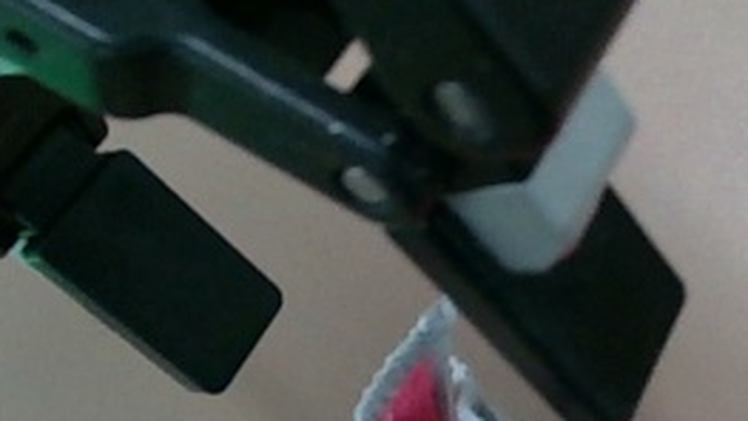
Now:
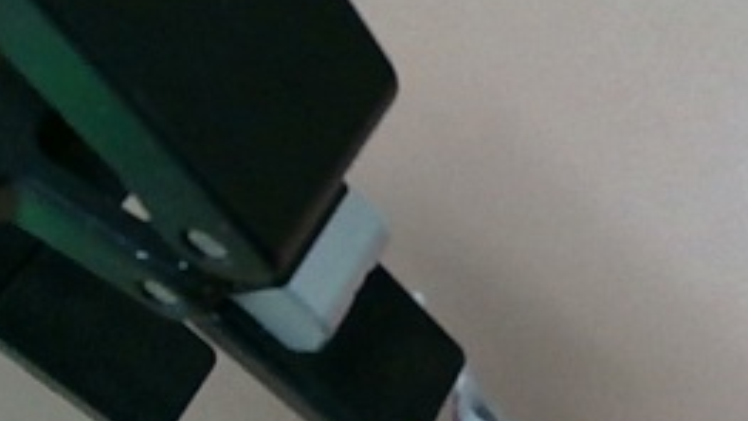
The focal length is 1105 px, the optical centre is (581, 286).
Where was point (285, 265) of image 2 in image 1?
moved
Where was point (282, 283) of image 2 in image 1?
moved
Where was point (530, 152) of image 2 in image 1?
hidden
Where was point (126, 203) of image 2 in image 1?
moved
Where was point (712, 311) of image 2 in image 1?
out of view
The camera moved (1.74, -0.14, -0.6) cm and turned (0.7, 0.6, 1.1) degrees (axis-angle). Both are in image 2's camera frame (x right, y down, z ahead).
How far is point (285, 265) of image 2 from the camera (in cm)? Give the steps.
Match in image 1: it moved, so can't triangulate
Estimated depth ≈ 14.2 cm
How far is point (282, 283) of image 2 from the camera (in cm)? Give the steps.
Match in image 1: it moved, so can't triangulate
Estimated depth ≈ 14.5 cm
